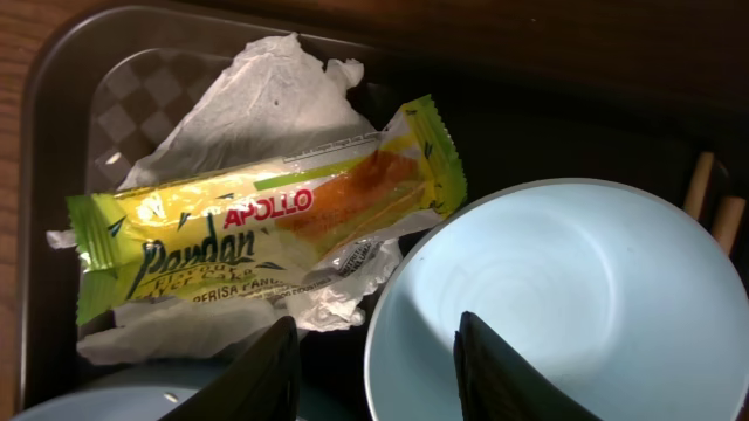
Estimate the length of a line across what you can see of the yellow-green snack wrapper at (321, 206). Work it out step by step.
Physical size ≈ 13.6 cm
Edges: (84, 273), (460, 167)
Apparent size = √((460 − 84)² + (273 − 167)²) = 391 px
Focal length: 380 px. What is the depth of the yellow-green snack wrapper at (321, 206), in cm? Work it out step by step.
Distance = focal length × physical size ÷ apparent size = 380 × 13.6 ÷ 391 = 13.2 cm
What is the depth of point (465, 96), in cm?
15.1
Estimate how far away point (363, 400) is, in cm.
17.4
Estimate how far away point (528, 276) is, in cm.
16.3
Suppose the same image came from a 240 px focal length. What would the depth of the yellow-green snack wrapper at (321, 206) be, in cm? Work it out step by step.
Distance = focal length × physical size ÷ apparent size = 240 × 13.6 ÷ 391 = 8.3 cm
